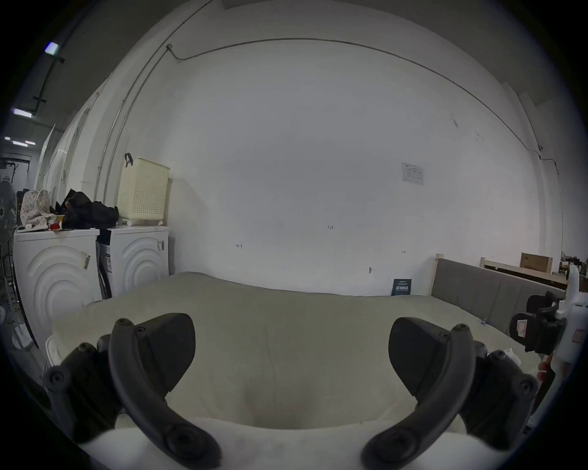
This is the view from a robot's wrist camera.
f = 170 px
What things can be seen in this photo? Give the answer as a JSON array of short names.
["bed with a plain sheet", "two white front-panelled appliances", "cream basket", "black bag", "grey headboard", "small dark card or box", "cardboard box", "white wall", "ceiling lights", "black gripper fingers"]
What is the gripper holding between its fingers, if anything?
The gripper isn't holding anything; its fingers are open and apart.
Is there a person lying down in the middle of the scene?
No, nobody is lying there.
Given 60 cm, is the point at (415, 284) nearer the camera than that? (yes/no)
No
